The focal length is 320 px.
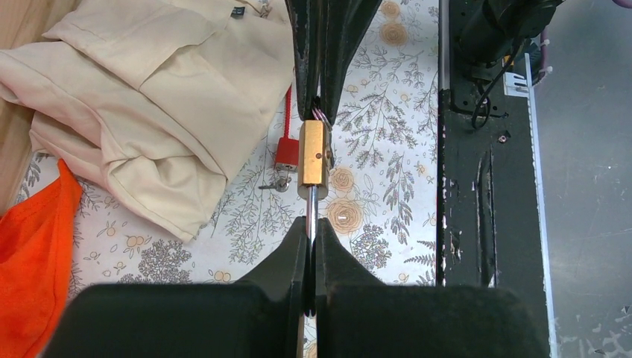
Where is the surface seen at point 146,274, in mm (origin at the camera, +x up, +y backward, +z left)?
(-92, -320, 172)

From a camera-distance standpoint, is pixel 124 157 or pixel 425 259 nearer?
pixel 124 157

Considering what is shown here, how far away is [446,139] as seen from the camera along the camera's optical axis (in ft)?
1.30

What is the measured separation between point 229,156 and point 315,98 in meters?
0.21

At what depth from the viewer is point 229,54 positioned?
34.7cm

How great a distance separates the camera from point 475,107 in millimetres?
393

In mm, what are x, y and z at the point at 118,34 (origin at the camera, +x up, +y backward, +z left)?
(148, -317, 200)

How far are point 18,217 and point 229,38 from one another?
10.93 inches

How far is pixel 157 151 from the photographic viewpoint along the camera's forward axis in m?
0.28

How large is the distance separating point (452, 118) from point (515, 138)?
0.09 m

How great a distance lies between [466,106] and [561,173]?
14.7cm

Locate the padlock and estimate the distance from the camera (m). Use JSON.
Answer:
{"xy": [313, 160], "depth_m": 0.120}

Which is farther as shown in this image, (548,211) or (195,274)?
(548,211)

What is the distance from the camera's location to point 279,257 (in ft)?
0.31

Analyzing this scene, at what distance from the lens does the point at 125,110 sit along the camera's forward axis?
0.918 ft

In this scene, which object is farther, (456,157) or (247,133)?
(456,157)

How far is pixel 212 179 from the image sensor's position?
31.9 cm

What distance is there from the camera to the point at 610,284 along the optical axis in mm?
368
